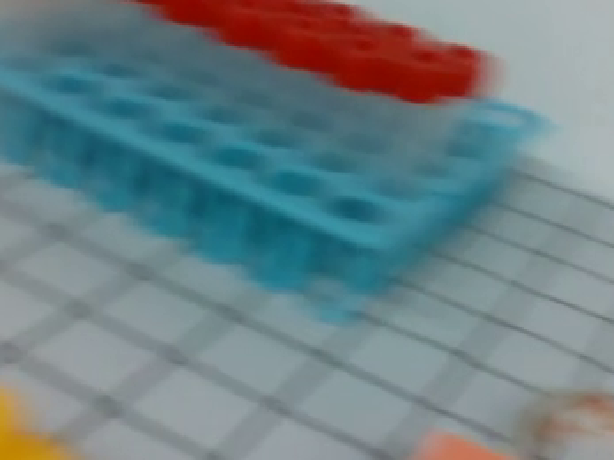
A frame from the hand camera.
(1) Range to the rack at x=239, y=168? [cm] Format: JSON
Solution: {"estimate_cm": 43.9}
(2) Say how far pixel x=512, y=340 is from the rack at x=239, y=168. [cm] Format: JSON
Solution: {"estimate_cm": 13.3}
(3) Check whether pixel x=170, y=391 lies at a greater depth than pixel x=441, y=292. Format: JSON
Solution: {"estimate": false}
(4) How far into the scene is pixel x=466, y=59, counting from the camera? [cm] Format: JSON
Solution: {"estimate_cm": 44.6}
